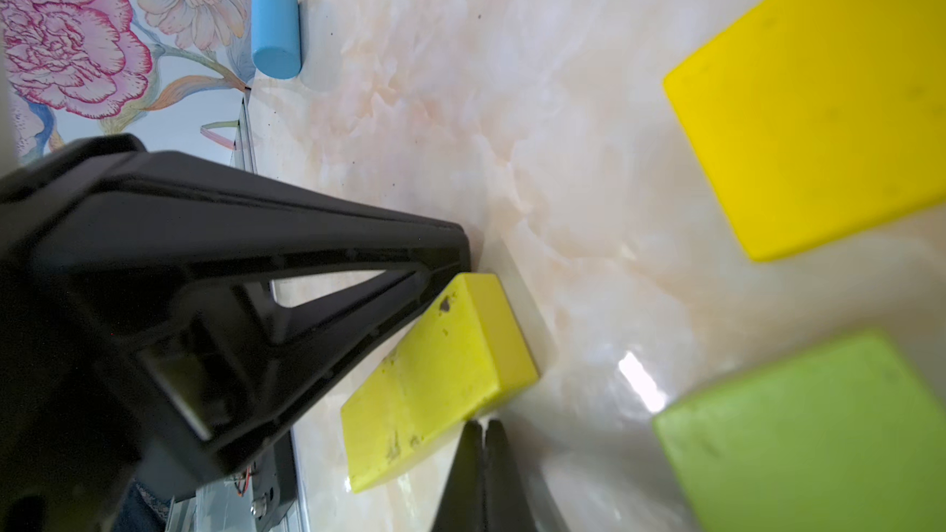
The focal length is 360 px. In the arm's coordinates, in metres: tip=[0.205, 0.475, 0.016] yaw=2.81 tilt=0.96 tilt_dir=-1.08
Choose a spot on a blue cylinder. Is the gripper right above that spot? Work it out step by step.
Blue cylinder: pixel (275, 1)
Going straight down, the gripper lands at: (501, 445)
Gap right in the image ≈ -0.191 m
Gap up in the image ≈ 0.219 m
Image right, in the arm's axes = (cos(yaw), sin(yaw)) = (cos(2.81), sin(2.81)) = (-0.946, 0.326)
Image up, in the arm's axes = (-sin(yaw), cos(yaw)) = (-0.326, -0.946)
Move = gap right · image right + gap up · image up = -0.191 · (-0.946, 0.326) + 0.219 · (-0.326, -0.946) = (0.109, -0.269) m
Target = tip + move = (0.205, 0.475) + (0.109, -0.269) = (0.314, 0.206) m
Length of the move = √(0.109² + (-0.269)²) = 0.290 m
Lined up (within 0.02 m)? 0.290 ≥ 0.02, so no
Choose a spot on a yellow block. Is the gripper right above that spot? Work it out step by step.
Yellow block: pixel (845, 107)
Going straight down, the gripper lands at: (501, 445)
Gap right in the image ≈ 0.072 m
Gap up in the image ≈ 0.058 m
Image right, in the arm's axes = (cos(yaw), sin(yaw)) = (cos(2.81), sin(2.81)) = (-0.946, 0.326)
Image up, in the arm's axes = (-sin(yaw), cos(yaw)) = (-0.326, -0.946)
Move = gap right · image right + gap up · image up = 0.072 · (-0.946, 0.326) + 0.058 · (-0.326, -0.946) = (-0.087, -0.031) m
Target = tip + move = (0.205, 0.475) + (-0.087, -0.031) = (0.118, 0.444) m
Length of the move = √((-0.087)² + (-0.031)²) = 0.092 m
Lined up (within 0.02 m)? 0.092 ≥ 0.02, so no
